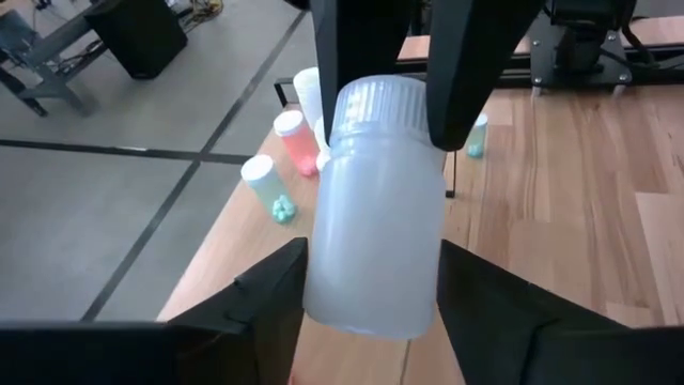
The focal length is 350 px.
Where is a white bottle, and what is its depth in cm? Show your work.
Pixel: (371, 277)
Edges: (365, 333), (401, 77)
Apparent size = √((401 − 365)² + (333 − 77)²) = 259 px
True size ≈ 6.8 cm
Depth = focal length × true size / apparent size = 350 × 6.8 / 259 = 9.2 cm
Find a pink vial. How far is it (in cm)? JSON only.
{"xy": [291, 128], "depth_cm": 29.4}
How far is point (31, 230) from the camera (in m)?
1.99
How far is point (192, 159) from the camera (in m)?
2.04
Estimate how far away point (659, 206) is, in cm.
38.2
